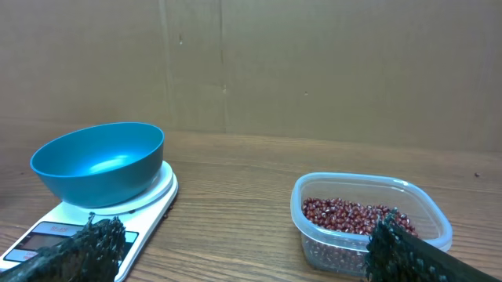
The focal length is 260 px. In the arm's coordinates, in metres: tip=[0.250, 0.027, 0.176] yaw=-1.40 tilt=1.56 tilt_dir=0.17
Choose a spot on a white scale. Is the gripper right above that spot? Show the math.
White scale: pixel (140, 212)
Spot straight below the gripper: below the image
Offset right in the image ≈ -0.150 m
Offset up in the image ≈ 0.198 m
Image right, in the arm's axes = (cos(yaw), sin(yaw)) = (cos(-1.40), sin(-1.40)) = (0.170, -0.985)
Image up, in the arm's axes = (-sin(yaw), cos(yaw)) = (0.985, 0.170)
Move = offset right · image right + offset up · image up = -0.150 · (0.170, -0.985) + 0.198 · (0.985, 0.170) = (0.170, 0.181) m
Goal = tip + move = (0.250, 0.027) + (0.170, 0.181) = (0.420, 0.208) m
Distance to move = √(0.170² + 0.181²) = 0.248 m
Lined up (within 0.02 m)? 0.248 ≥ 0.02, so no
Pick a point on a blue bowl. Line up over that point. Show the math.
Blue bowl: pixel (96, 165)
Spot straight below the gripper: below the image
Offset right in the image ≈ -0.251 m
Offset up in the image ≈ 0.283 m
Image right, in the arm's axes = (cos(yaw), sin(yaw)) = (cos(-1.40), sin(-1.40)) = (0.170, -0.985)
Image up, in the arm's axes = (-sin(yaw), cos(yaw)) = (0.985, 0.170)
Move = offset right · image right + offset up · image up = -0.251 · (0.170, -0.985) + 0.283 · (0.985, 0.170) = (0.236, 0.295) m
Goal = tip + move = (0.250, 0.027) + (0.236, 0.295) = (0.486, 0.322) m
Distance to move = √(0.236² + 0.295²) = 0.378 m
Already lined up (within 0.02 m)? 0.378 ≥ 0.02, so no
